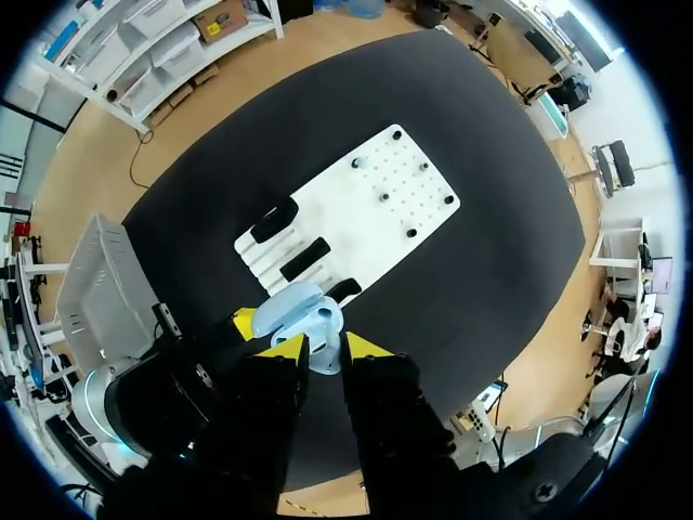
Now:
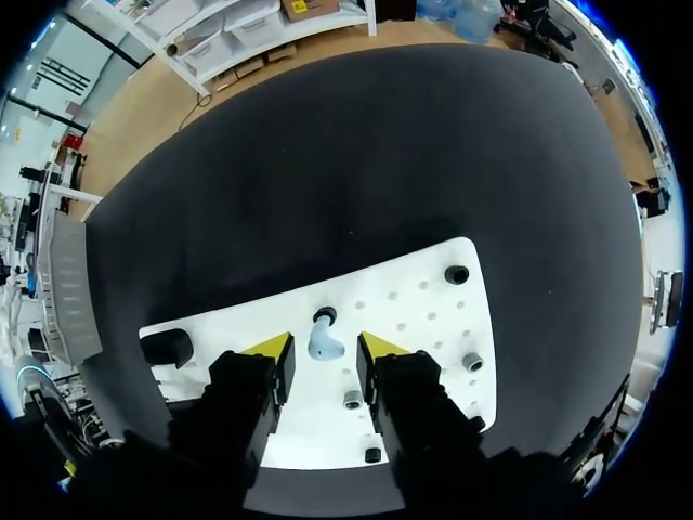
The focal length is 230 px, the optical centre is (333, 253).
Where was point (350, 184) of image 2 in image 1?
[343, 118]
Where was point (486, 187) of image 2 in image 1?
[398, 106]
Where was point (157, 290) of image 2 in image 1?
[244, 206]
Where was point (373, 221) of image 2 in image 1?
[358, 129]
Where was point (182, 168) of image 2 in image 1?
[241, 135]
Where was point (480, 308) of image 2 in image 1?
[415, 146]
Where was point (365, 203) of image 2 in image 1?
[352, 123]
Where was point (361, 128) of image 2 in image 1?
[338, 97]
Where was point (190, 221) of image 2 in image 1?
[262, 156]
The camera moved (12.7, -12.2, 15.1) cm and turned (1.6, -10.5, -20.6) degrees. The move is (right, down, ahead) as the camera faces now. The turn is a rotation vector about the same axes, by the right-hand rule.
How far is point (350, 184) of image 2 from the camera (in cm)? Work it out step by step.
In image 1: (343, 118)
Lens distortion: too large to triangulate
Depth ≈ 14.4 cm
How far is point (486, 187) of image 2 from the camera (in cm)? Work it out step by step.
In image 1: (398, 106)
Lens distortion: too large to triangulate
Depth ≈ 12.8 cm
